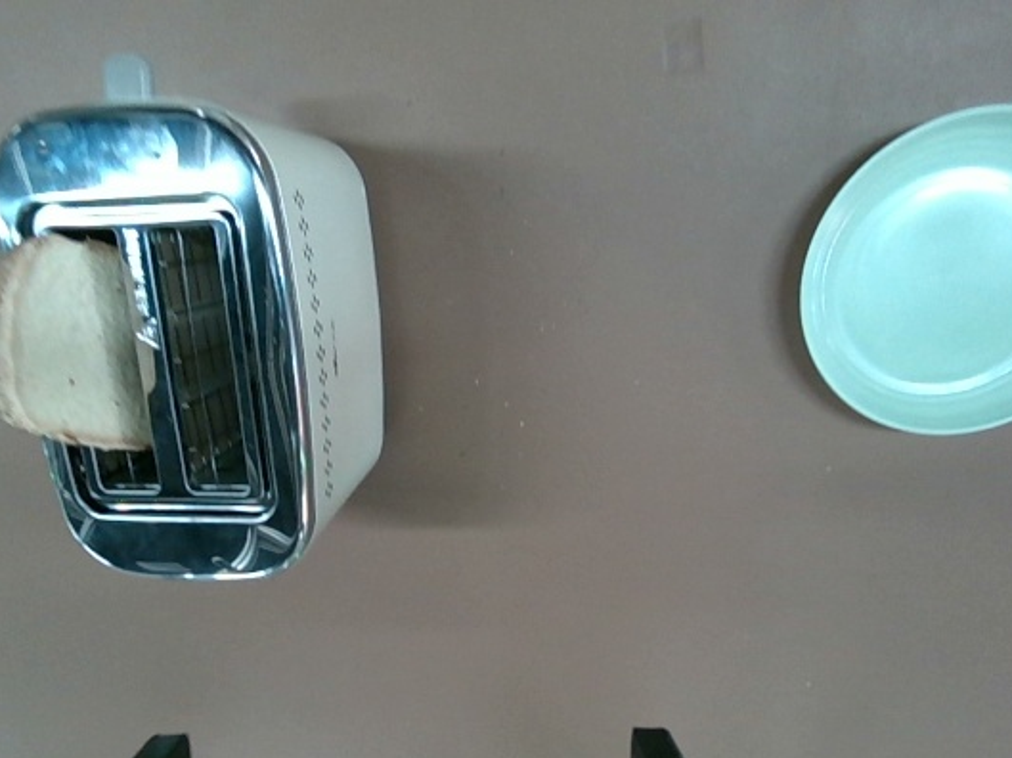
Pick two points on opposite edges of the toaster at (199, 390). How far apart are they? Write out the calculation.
Real size ≈ 24.5 cm
Edges: (170, 104), (218, 578)
Size in pixels = √((218 − 170)² + (578 − 104)²) = 476 px
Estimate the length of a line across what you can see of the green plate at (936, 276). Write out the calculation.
Real size ≈ 19.7 cm
Edges: (935, 119), (935, 433)
Size in pixels = 433 − 119 = 314 px
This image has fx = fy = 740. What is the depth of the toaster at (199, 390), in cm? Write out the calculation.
Distance = focal length × real size / size in pixels = 740 × 24.5 / 476 = 38.1 cm
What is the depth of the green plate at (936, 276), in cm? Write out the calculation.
Distance = focal length × real size / size in pixels = 740 × 19.7 / 314 = 46.4 cm
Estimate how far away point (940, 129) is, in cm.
44.6
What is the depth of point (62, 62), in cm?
51.5
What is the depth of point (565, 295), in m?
0.520
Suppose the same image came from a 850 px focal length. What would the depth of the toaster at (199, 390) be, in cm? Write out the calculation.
Distance = focal length × real size / size in pixels = 850 × 24.5 / 476 = 43.8 cm
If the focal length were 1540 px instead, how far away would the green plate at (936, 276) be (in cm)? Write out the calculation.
Distance = focal length × real size / size in pixels = 1540 × 19.7 / 314 = 96.6 cm
